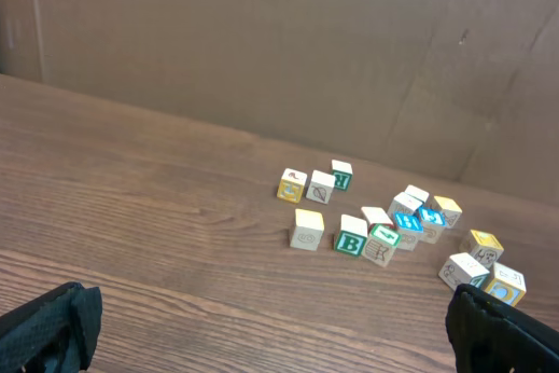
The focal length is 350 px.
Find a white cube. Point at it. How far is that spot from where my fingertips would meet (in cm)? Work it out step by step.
Where the fingertips would meet: at (257, 304), depth: about 9.5 cm
White cube: at (464, 271), depth: about 36.0 cm
Forward = object depth - fingertip depth = 36.0 - 9.5 = 26.5 cm
Right of the fingertips: about 21.2 cm
Down from the fingertips: about 6.0 cm
Total distance = sqrt(forward^2 + right^2 + down^2) = sqrt(26.5^2 + 21.2^2 + 6.0^2) = 34.5 cm
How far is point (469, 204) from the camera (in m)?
0.56
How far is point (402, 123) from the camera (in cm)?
59.5
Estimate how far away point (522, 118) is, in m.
0.56
